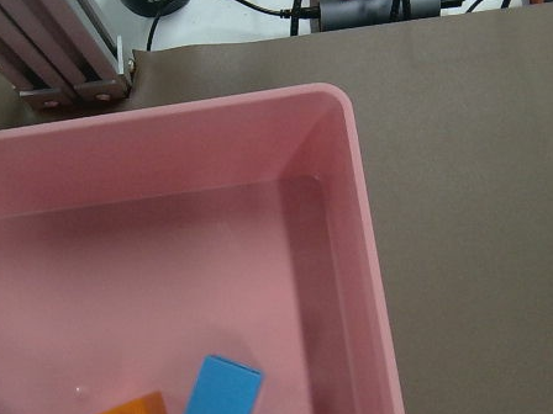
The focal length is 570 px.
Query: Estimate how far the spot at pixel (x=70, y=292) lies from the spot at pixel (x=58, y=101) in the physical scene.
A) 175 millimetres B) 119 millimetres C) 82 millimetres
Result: B
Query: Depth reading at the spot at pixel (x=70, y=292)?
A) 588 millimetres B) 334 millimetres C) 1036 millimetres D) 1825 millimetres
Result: B
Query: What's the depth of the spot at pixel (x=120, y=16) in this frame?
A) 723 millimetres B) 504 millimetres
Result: B
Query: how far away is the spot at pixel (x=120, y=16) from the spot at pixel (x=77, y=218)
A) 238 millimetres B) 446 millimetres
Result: A
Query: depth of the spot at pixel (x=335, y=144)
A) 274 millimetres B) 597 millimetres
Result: A
